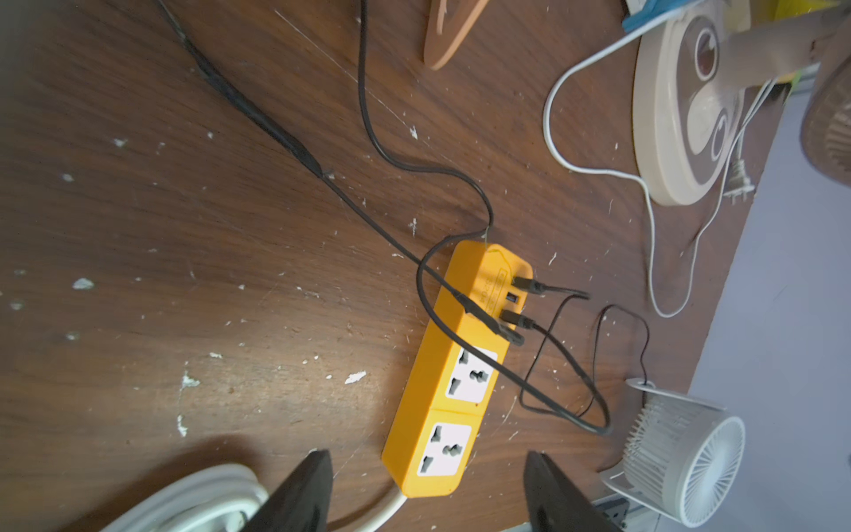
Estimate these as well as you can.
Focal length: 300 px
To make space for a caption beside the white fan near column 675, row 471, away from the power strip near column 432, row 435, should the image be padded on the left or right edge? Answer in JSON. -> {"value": "right"}
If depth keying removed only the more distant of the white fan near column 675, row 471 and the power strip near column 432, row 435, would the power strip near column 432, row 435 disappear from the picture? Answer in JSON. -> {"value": "no"}
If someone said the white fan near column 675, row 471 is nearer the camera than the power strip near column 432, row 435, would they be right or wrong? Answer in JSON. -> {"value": "wrong"}
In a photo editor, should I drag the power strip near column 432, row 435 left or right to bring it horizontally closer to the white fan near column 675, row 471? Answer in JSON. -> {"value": "right"}
